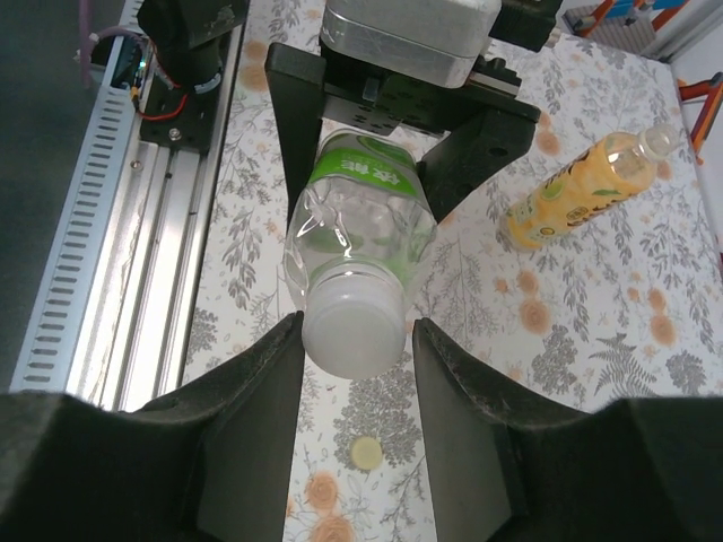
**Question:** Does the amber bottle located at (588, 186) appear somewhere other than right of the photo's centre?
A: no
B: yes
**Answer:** A

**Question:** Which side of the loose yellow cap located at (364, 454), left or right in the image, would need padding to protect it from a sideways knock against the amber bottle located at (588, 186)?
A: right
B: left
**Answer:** A

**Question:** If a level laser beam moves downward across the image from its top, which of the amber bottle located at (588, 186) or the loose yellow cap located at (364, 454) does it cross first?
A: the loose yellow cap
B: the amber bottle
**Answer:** B

